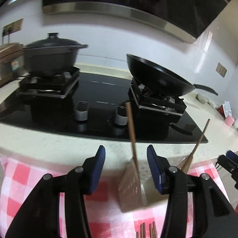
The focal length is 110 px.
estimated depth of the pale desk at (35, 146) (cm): 19
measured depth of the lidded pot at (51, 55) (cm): 25
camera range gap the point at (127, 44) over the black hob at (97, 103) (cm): 20
